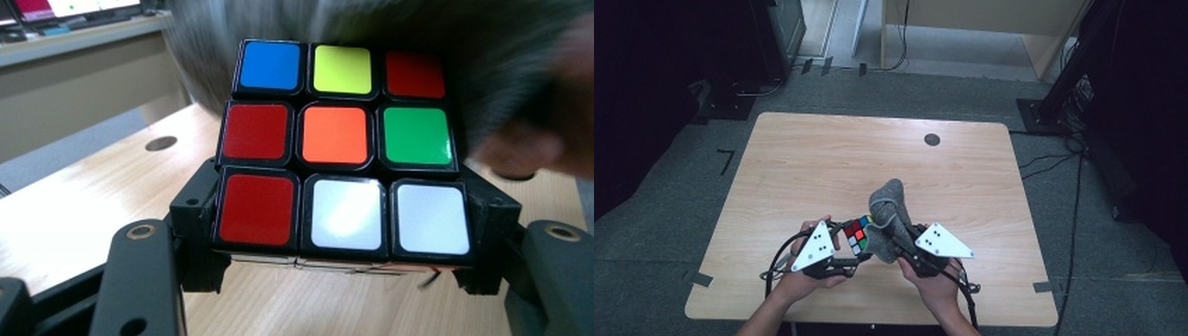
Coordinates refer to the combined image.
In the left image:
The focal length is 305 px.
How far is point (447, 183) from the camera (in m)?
0.079
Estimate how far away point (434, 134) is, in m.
0.083
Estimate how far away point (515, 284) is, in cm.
7.1
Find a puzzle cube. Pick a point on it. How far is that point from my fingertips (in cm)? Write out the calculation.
Where the fingertips would meet: pixel (322, 188), depth ≈ 11.4 cm
Puzzle cube: pixel (342, 150), depth ≈ 8.2 cm
Forward = object depth − fingertip depth = 8.2 − 11.4 = -3.2 cm
Right of the fingertips ≈ 0.3 cm
Down from the fingertips ≈ -1.2 cm
Distance = √(forward² + right² + down²) = √((-3.2)² + 0.3² + (-1.2)²) = 3.4 cm
